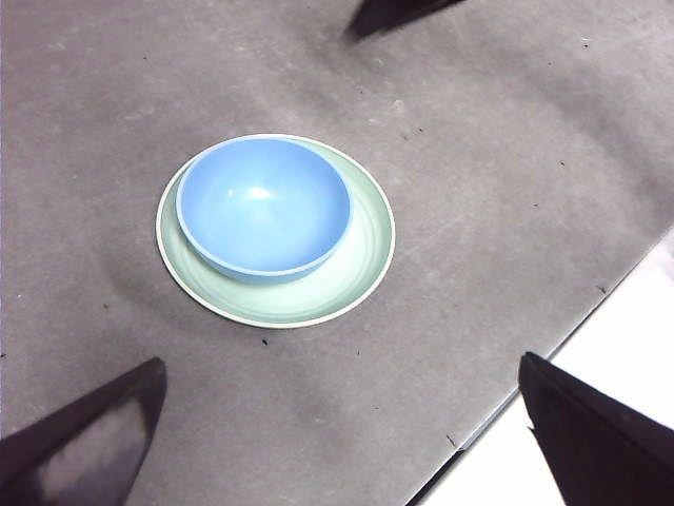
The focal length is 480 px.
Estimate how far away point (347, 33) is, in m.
0.603
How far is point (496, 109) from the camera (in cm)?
57.1
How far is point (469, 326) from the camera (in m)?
0.411
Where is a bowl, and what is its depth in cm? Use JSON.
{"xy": [262, 205], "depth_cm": 43.5}
